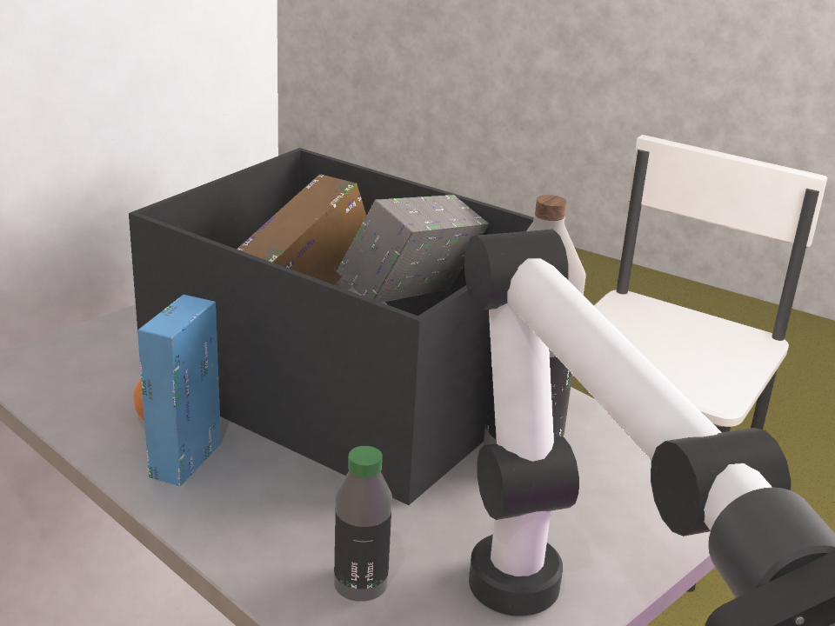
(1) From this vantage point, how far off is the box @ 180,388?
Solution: 1.11 m.
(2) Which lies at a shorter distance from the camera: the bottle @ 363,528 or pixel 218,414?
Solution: The bottle @ 363,528.
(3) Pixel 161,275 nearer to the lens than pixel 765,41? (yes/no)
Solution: Yes.
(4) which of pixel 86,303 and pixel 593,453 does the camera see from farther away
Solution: Pixel 86,303.
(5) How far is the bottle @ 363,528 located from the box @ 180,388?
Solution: 0.26 m.
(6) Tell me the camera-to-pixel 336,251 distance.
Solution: 1.31 m.
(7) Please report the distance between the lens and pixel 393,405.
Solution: 1.11 m.
